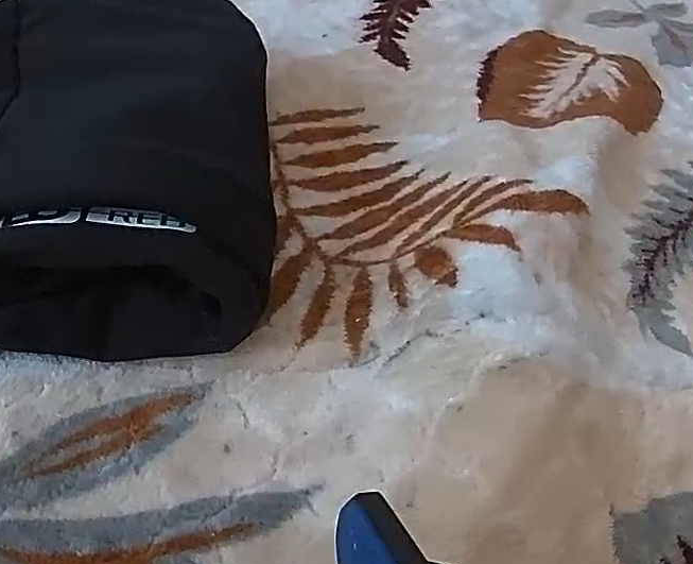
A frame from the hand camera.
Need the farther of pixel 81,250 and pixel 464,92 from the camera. Looks like pixel 464,92.
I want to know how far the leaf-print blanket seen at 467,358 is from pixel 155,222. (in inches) Straight line: 4 inches.
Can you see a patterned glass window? No
